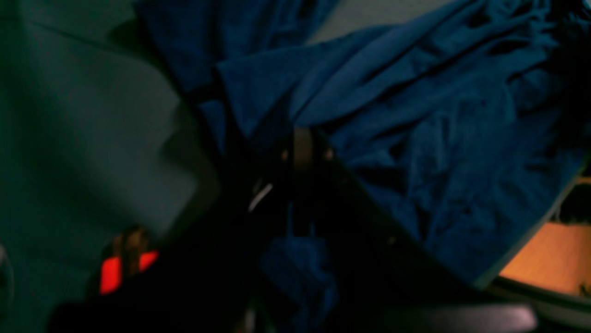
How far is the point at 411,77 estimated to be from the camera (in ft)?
0.730

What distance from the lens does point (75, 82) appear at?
0.540 feet

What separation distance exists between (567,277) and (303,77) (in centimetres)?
182.6

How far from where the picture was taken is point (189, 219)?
0.179 m

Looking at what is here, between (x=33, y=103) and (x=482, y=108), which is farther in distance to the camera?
(x=482, y=108)

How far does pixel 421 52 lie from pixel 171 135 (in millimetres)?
224

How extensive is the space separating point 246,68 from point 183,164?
0.270 ft

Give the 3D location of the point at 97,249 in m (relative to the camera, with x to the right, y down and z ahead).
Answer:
(-0.134, 0.053, 0.164)

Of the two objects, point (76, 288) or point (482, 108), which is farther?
point (482, 108)

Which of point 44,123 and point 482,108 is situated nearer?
point 44,123

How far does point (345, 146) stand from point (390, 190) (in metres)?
0.055

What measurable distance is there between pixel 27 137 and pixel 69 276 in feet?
0.305

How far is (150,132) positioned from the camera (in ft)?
0.576

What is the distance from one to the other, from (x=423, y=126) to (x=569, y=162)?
18.4 cm

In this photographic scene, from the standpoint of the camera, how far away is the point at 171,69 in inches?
7.02

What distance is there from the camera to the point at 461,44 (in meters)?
0.236

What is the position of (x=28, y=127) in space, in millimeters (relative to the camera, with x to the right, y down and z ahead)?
(-174, -27, 157)

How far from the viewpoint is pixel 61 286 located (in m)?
0.157

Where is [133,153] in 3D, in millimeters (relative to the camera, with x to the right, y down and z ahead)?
(-115, -11, 172)

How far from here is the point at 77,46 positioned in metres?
0.166

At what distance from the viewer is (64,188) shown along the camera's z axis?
0.161 metres
